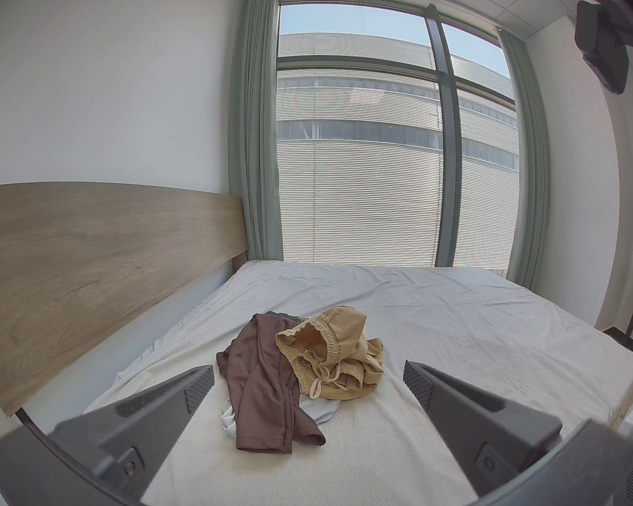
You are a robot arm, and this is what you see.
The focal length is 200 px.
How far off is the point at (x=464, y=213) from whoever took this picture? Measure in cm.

The z-distance from the camera to the point at (x=464, y=213) is 147.8 cm.

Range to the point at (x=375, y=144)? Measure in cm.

In this image, the depth of the point at (x=375, y=144) is roughly 147.8 cm.

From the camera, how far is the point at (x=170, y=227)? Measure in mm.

From where the picture was taken, the point at (x=170, y=227) is about 644 mm away.

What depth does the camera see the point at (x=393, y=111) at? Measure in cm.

Measured from the camera, the point at (x=393, y=111) is 142.9 cm away.

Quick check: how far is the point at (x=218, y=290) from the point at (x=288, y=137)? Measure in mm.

The direct distance between the point at (x=218, y=290) and the point at (x=288, y=137) works out to 1234 mm.

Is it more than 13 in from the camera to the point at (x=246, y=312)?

yep

